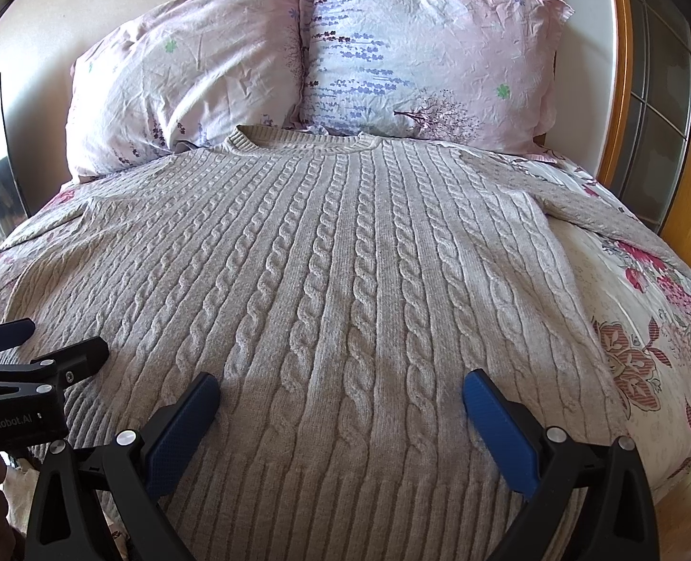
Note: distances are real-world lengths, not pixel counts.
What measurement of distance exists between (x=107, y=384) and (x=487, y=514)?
0.538 ft

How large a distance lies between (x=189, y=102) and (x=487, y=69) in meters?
0.431

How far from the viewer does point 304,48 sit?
13.73 inches

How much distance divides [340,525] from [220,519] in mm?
40

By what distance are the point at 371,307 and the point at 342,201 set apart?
0.118 meters

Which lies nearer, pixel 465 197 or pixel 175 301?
pixel 175 301

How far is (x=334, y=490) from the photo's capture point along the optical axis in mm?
76

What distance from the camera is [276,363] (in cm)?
11.4

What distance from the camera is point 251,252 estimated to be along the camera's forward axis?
0.573 ft

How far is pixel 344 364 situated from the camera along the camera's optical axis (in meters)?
0.114

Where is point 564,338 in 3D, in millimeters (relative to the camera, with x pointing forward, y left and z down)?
(114, -109, 28)

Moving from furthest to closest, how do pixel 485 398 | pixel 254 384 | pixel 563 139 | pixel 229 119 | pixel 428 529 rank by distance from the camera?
1. pixel 563 139
2. pixel 229 119
3. pixel 254 384
4. pixel 485 398
5. pixel 428 529

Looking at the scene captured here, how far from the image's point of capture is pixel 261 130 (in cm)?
37.7

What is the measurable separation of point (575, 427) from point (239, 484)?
13.2 cm

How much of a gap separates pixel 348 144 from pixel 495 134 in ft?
0.758

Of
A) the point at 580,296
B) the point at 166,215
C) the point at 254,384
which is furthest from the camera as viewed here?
the point at 166,215

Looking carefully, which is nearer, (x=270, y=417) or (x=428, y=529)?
(x=428, y=529)

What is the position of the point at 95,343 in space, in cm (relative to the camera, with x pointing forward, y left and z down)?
(10.2, 12.2, 3.0)

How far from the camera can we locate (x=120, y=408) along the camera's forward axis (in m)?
0.089

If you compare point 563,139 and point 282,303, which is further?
point 563,139

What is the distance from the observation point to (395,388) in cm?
10.5

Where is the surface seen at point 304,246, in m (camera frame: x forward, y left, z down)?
(0.178, 0.025, -0.021)

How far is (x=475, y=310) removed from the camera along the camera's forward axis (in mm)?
136
